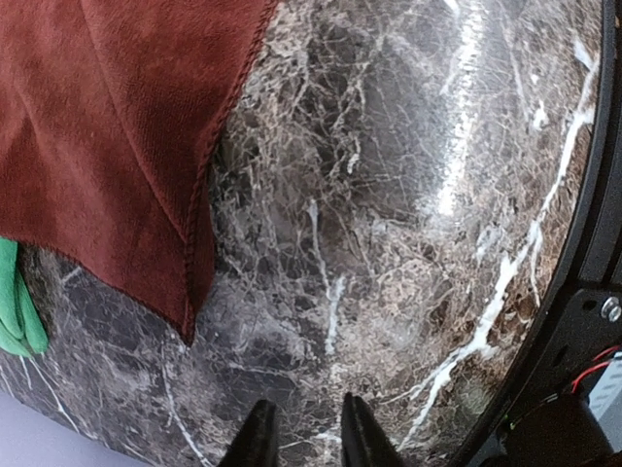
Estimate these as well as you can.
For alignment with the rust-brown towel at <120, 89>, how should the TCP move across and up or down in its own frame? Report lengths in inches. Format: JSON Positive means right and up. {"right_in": -3.3, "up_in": 3.7}
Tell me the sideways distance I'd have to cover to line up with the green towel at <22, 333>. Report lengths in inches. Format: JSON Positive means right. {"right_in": -8.5}
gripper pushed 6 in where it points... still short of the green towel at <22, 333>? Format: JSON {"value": false}
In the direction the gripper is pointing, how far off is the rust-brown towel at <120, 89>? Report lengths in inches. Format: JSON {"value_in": 2.9}
